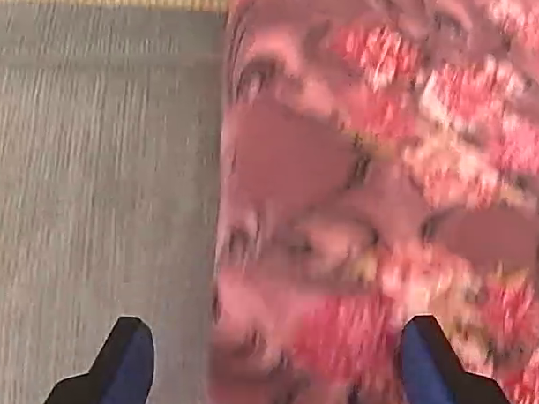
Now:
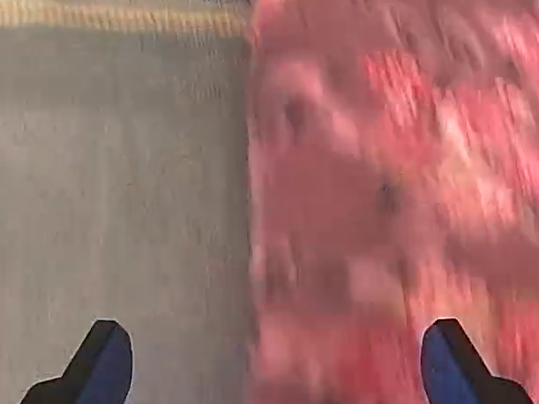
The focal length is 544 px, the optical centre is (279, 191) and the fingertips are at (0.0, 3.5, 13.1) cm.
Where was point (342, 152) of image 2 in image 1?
[314, 123]
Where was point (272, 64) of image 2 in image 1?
[246, 34]
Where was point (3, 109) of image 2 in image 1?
out of view
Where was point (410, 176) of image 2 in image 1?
[385, 149]
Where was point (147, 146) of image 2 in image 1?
[124, 120]
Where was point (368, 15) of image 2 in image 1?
out of view
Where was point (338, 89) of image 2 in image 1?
[313, 60]
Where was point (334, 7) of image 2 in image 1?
out of view
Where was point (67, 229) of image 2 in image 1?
[39, 199]
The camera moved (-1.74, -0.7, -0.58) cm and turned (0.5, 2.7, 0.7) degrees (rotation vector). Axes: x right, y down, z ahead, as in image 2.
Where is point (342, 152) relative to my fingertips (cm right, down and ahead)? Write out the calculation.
Match in image 1: (314, 123)
Lens distortion: small
Corrected for the turn = (314, 123) rotated by (-0.5, -2.7, -0.7) degrees = (287, 128)
Parallax in x = 287 - 342 = -55 px
Pixels from centre = 287 - 279 = 8 px
Depth = (focal length * move right - pixels from centre * move ahead) / parallax = (544 * (-1.74) - 8 * (-0.58)) / (-55) = (-946.56 - (-4.64)) / (-55) = -941.92 / (-55) = 17.1 cm
Right of the camera = (x - centre x) * depth / focal length = (342 - 279) * 17.1 / 544 = 2.0 cm
Down from the camera = (y - centre y) * depth / focal length = (152 - 191) * 17.1 / 544 = -1.2 cm
From the fingertips = (right, down, depth) - fingertips = (2.0, -1.2, 17.1) - (0.0, 3.5, 13.1) = (2.0, -4.7, 4.0) cm
Would closing now pinch that exact spot? no
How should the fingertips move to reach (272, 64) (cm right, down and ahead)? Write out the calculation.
Match in image 1: (246, 34)
Lens distortion: small
Corrected for the turn = (246, 34) rotated by (-0.5, -2.7, -0.7) degrees = (218, 39)
Parallax in x = 218 - 272 = -54 px
Pixels from centre = 218 - 279 = -61 px
Depth = (focal length * move right - pixels from centre * move ahead) / parallax = (544 * (-1.74) - (-61) * (-0.58)) / (-54) = (-946.56 - 35.38) / (-54) = -981.94 / (-54) = 18.2 cm
Right of the camera = (x - centre x) * depth / focal length = (272 - 279) * 18.2 / 544 = -0.2 cm
Down from the camera = (y - centre y) * depth / focal length = (64 - 191) * 18.2 / 544 = -4.2 cm
From the fingertips = (right, down, depth) - fingertips = (-0.2, -4.2, 18.2) - (0.0, 3.5, 13.1) = (-0.2, -7.7, 5.1) cm
Would closing now pinch that exact spot? no
